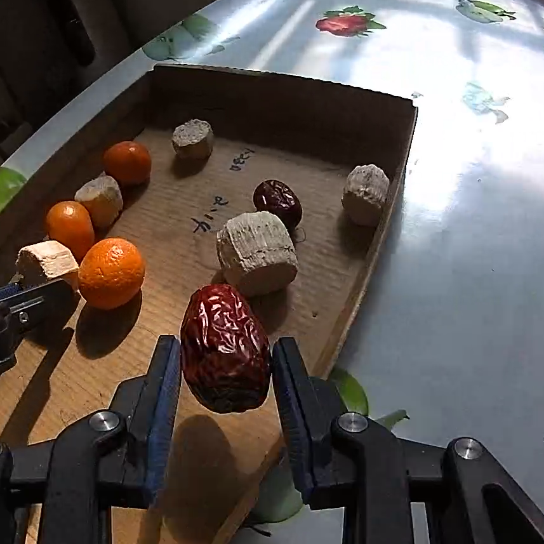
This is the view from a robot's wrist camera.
If this photo were printed on thin paper and viewed from the printed side, on which side would the tan chunk at pixel (99, 195) be: left or right?
=> Left.
If the small dark fruit at pixel (272, 195) and the tan chunk at pixel (99, 195) swapped places, which one would move leftward in the picture, the tan chunk at pixel (99, 195) or the small dark fruit at pixel (272, 195)?
=> The small dark fruit.
